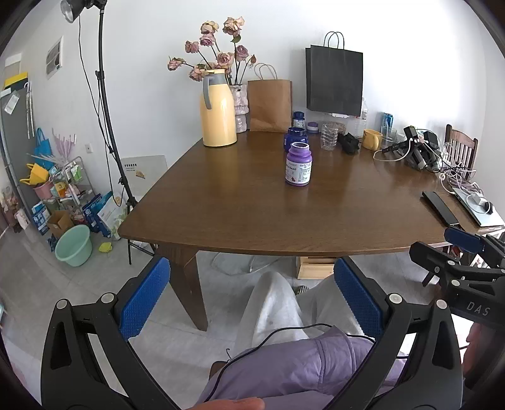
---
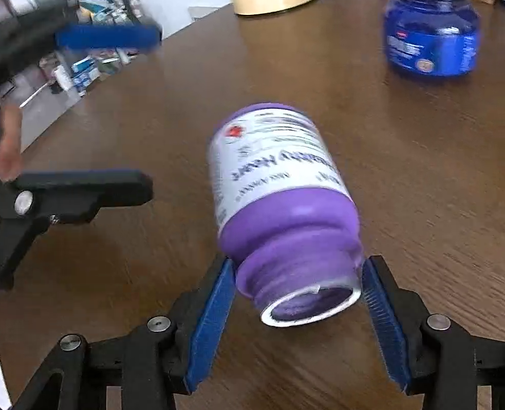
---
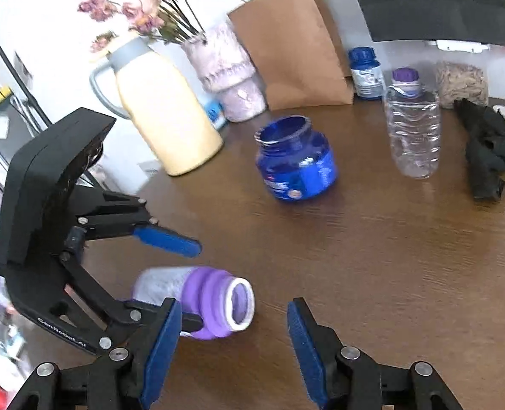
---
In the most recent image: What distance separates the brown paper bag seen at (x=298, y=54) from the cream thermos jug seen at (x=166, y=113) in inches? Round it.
11

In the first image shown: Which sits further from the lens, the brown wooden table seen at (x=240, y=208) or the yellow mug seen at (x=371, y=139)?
yellow mug

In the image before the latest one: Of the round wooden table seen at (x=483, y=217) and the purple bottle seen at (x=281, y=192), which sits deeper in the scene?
round wooden table

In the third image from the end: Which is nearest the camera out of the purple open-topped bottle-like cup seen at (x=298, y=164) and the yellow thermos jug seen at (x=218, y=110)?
purple open-topped bottle-like cup

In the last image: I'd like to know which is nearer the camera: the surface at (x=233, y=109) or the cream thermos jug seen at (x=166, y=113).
cream thermos jug seen at (x=166, y=113)

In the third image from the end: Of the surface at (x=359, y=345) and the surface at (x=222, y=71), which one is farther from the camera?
surface at (x=222, y=71)

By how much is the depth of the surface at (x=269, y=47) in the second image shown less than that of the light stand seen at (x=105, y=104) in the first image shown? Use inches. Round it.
12

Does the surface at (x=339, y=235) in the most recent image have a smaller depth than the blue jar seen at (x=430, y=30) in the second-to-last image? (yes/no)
no

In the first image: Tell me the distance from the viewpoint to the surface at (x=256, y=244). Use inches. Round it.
13

